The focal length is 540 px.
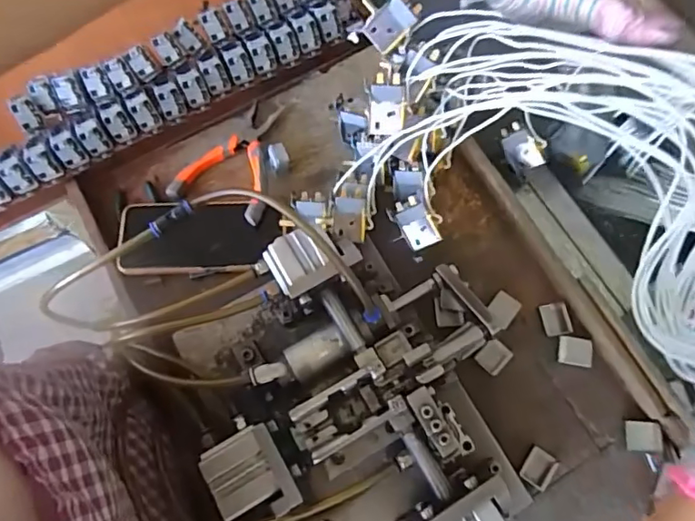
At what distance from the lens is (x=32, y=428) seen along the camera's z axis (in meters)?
0.259

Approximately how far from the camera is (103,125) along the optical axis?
0.567m

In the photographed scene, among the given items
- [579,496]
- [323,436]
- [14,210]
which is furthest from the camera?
[14,210]

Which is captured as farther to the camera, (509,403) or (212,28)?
(212,28)

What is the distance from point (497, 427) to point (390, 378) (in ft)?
0.401

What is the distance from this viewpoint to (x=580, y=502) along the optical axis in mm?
498

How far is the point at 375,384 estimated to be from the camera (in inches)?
18.64

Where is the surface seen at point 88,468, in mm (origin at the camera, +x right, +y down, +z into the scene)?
(-135, 109, 287)

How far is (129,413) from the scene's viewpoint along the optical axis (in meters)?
0.491

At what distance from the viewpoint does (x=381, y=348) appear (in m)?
0.516

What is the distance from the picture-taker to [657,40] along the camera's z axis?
31.2 centimetres

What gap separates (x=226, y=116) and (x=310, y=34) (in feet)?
0.428

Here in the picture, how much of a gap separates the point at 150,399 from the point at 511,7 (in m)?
0.456

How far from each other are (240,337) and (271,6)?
1.188 feet

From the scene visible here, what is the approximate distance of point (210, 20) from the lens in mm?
595

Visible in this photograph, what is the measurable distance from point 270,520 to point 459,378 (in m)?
0.213

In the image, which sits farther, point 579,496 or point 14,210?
point 14,210

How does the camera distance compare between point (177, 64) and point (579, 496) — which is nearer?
point (579, 496)

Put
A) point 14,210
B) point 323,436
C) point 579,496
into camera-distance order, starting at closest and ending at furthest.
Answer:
point 323,436
point 579,496
point 14,210

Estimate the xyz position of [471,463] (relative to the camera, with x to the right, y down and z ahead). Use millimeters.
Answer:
(109, 178, 475)

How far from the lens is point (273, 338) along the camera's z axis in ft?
1.770

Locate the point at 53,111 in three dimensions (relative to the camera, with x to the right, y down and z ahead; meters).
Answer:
(-0.310, -0.158, 0.580)

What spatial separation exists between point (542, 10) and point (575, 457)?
389 millimetres
